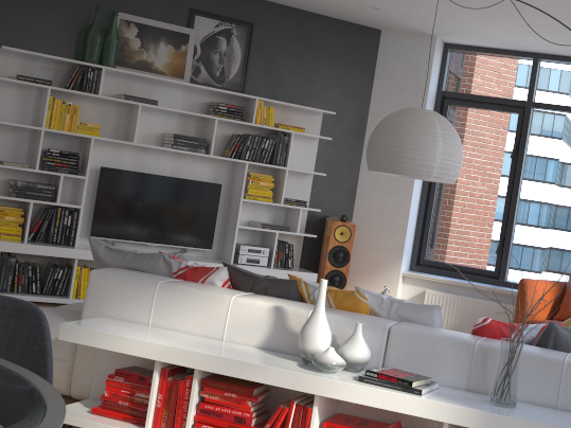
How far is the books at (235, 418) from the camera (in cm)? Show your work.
Opposite edges: (195, 414), (266, 420)
True size ≈ 33.4 cm
Size in the image = √((266 - 195)² + (420 - 414)²) = 71 px
Focal length ≈ 940 px
Depth = focal length · true size / size in the image = 940 · 33.4 / 71 = 442.2 cm
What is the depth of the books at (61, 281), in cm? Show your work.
Opposite edges: (65, 266), (59, 296)
True size ≈ 26.2 cm
Size in the image = √((65 - 59)² + (296 - 266)²) = 31 px
Depth = focal length · true size / size in the image = 940 · 26.2 / 31 = 794.5 cm
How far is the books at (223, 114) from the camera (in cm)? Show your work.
Opposite edges: (208, 110), (243, 117)
True size ≈ 32.9 cm
Size in the image = √((243 - 208)² + (117 - 110)²) = 36 px
Depth = focal length · true size / size in the image = 940 · 32.9 / 36 = 859.1 cm
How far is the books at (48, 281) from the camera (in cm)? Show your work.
Opposite edges: (52, 263), (45, 294)
True size ≈ 26.9 cm
Size in the image = √((52 - 45)² + (294 - 263)²) = 32 px
Depth = focal length · true size / size in the image = 940 · 26.9 / 32 = 790.2 cm
